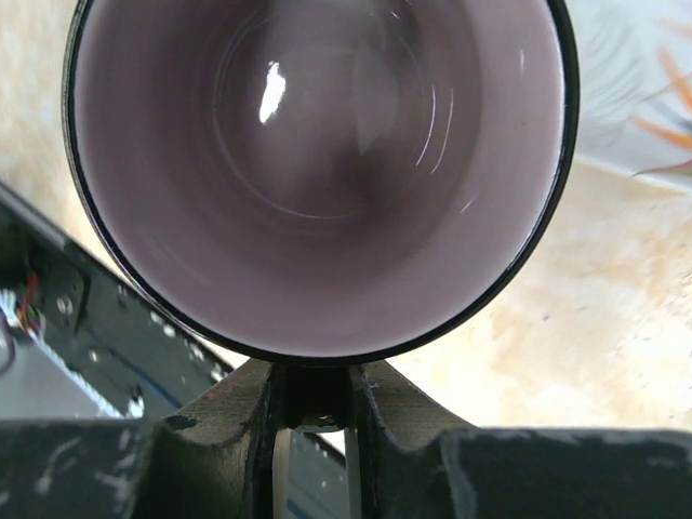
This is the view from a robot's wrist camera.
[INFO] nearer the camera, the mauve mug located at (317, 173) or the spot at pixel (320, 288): The spot at pixel (320, 288).
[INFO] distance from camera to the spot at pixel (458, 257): 104 mm.
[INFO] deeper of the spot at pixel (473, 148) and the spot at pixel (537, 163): The spot at pixel (473, 148).
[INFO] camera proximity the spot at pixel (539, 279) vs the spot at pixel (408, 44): The spot at pixel (408, 44).
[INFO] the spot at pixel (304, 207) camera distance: 146 mm.
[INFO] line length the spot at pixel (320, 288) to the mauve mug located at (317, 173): 42 mm.
